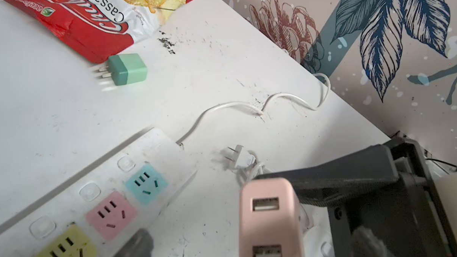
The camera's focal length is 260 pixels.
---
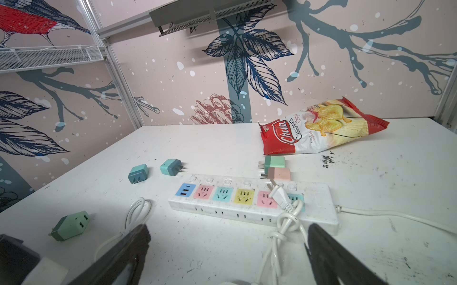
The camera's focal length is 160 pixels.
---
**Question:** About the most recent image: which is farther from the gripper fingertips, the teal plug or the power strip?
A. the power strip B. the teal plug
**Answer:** B

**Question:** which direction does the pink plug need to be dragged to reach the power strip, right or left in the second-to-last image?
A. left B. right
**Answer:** A

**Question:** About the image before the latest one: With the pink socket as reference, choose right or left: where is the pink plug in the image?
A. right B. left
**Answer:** A

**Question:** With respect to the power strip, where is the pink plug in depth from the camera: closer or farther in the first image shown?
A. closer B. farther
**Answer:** A

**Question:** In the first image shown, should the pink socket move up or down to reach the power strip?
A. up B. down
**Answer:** A

